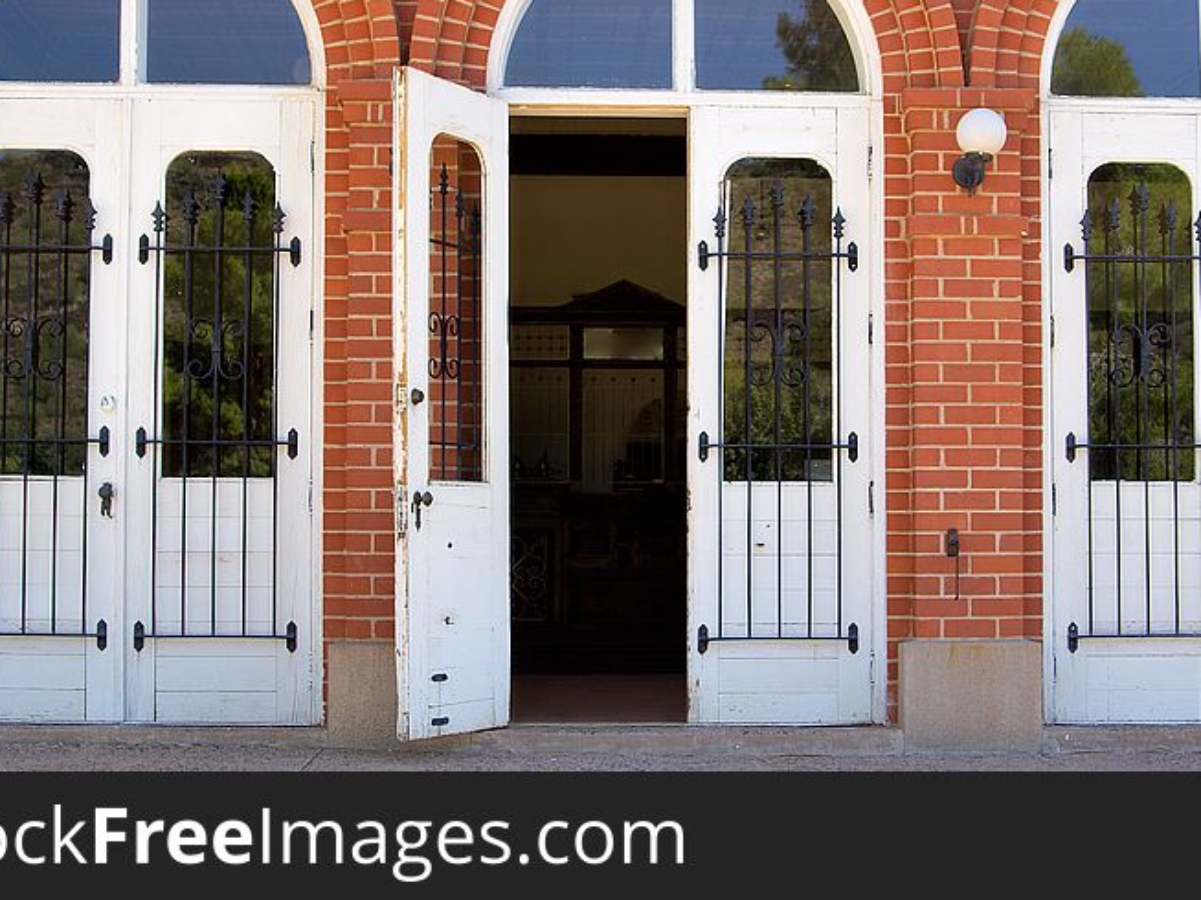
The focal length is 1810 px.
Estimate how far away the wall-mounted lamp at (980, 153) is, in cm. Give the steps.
Edges: (997, 111), (955, 184)
True size ≈ 34.3 cm
Size in the image = √((997 − 955)² + (184 − 111)²) = 84 px
Depth = focal length × true size ÷ size in the image = 1810 × 34.3 ÷ 84 = 739.1 cm
